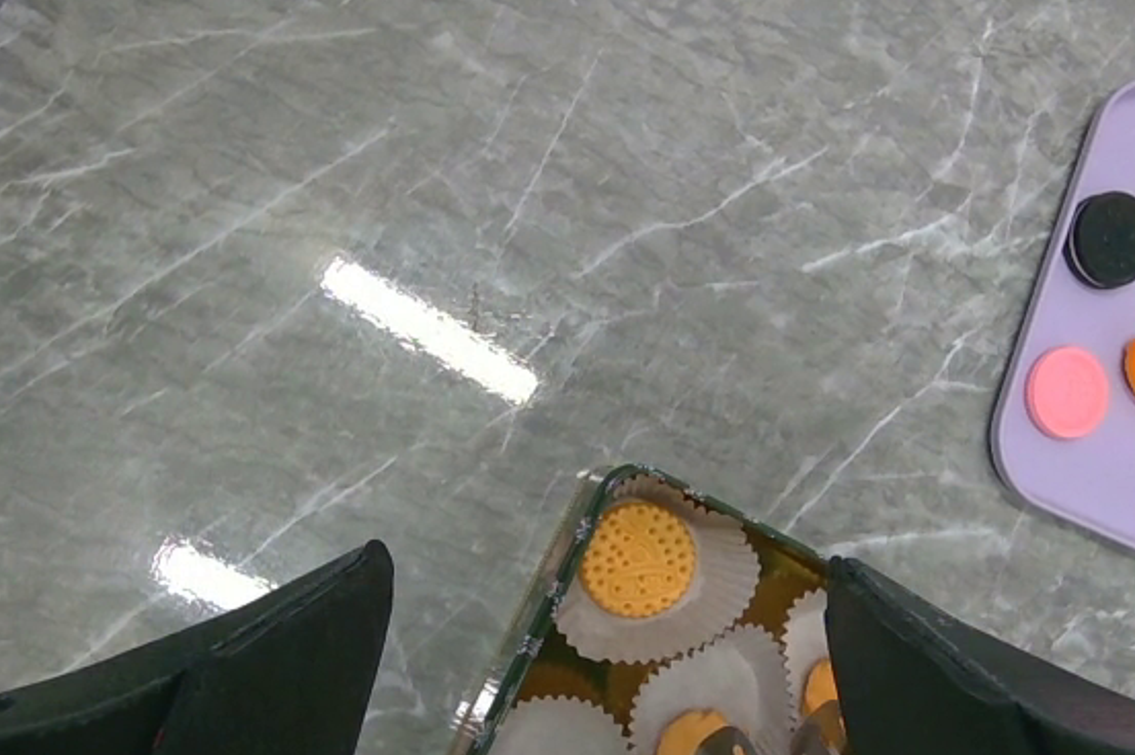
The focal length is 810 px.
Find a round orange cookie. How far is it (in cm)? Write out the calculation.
Pixel: (637, 567)
Opposite edges: (622, 617), (659, 508)
Size in pixels = √((659 − 622)² + (617 − 508)²) = 115 px
Physical size ≈ 4.7 cm
Depth = focal length × physical size / size in pixels = 810 × 4.7 / 115 = 33.1 cm
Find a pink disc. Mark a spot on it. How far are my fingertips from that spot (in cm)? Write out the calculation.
Where the fingertips would meet: at (605, 570), depth ≈ 14.9 cm
Pink disc: at (1066, 392), depth ≈ 38.5 cm
Ahead = object depth − fingertip depth = 38.5 − 14.9 = 23.6 cm
Right of the fingertips ≈ 21.3 cm
Down from the fingertips ≈ -5.7 cm
Total distance = √(ahead² + right² + down²) = √(23.6² + 21.3² + (-5.7)²) = 32.3 cm
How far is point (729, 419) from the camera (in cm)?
35.5
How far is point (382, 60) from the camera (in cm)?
31.8
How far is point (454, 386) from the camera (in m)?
0.327
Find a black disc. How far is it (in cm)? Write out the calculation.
Pixel: (1113, 232)
Opposite edges: (1110, 193), (1110, 288)
Size in pixels = 288 − 193 = 95 px
Physical size ≈ 4.5 cm
Depth = focal length × physical size / size in pixels = 810 × 4.5 / 95 = 38.4 cm
